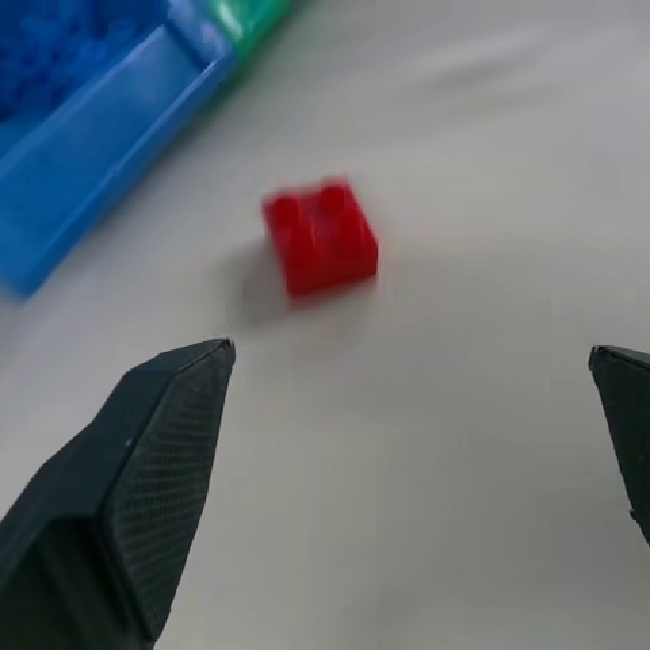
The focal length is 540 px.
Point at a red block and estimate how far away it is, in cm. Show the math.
Location: (321, 237)
Endpoints: (275, 250), (369, 223)
Apparent size = sqrt((369 - 275)**2 + (250 - 223)**2) = 98 px
Real size ~ 3.3 cm
Distance from the camera = focal length * real size / apparent size = 540 * 3.3 / 98 = 18.2 cm
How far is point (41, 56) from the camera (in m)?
0.22
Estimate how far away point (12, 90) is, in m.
0.22
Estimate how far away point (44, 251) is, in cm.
17.3
